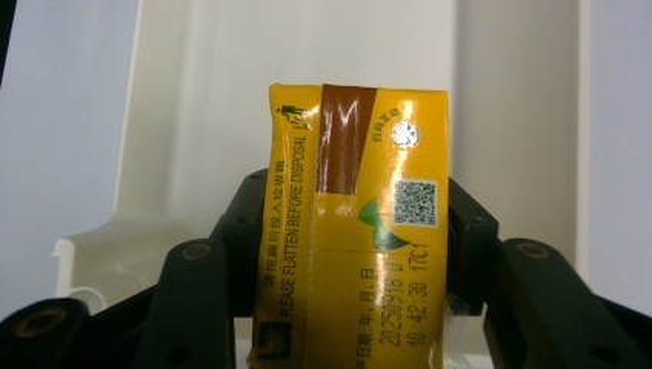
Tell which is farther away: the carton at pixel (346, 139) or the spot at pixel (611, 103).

I think the spot at pixel (611, 103).

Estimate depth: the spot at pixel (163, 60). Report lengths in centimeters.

Approximately 20cm.

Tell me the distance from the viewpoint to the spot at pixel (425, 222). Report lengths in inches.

Looks like 3in.

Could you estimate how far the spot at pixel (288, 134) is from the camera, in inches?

Estimated at 3in.

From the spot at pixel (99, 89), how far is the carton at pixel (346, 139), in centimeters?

It comes to 20cm.

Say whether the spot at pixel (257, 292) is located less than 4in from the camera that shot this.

yes

